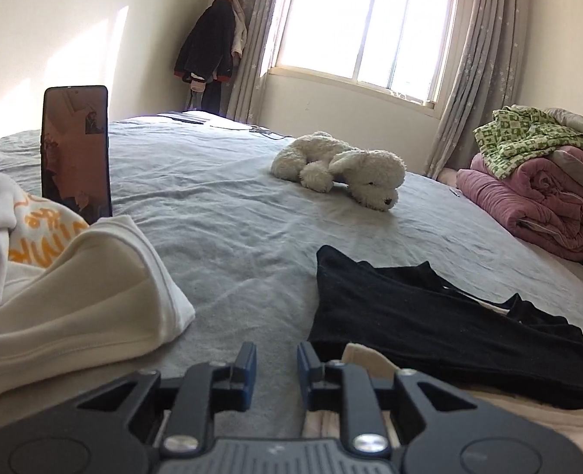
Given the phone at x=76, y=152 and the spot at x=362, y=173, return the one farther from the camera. That would be the spot at x=362, y=173.
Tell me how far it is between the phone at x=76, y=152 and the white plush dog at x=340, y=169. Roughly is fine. approx 45 centimetres
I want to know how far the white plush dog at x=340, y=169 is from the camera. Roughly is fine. It's about 60 centimetres away.
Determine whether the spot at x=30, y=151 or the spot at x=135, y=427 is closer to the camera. The spot at x=135, y=427 is nearer the lens.
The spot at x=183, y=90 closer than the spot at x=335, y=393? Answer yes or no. no
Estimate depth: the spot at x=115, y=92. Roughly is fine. 169 centimetres, roughly.
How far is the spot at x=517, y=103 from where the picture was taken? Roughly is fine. I'd say 198 centimetres.
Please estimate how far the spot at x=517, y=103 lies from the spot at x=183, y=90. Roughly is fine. Roughly 271 centimetres in a straight line.
